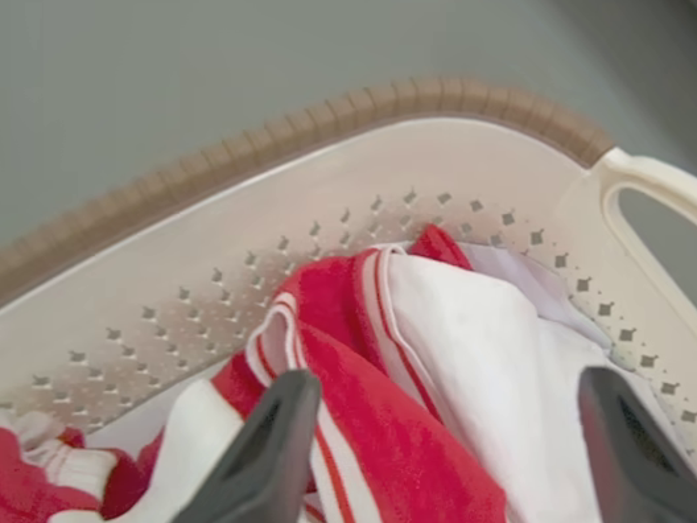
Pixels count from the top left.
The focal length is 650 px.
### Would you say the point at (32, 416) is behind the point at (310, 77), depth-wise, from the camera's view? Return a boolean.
false

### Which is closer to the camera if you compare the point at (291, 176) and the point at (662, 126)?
the point at (291, 176)

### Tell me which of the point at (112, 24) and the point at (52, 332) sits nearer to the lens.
the point at (52, 332)

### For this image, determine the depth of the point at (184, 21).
40.3cm

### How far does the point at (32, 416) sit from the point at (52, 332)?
3.6cm

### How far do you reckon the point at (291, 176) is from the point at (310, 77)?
18.8cm

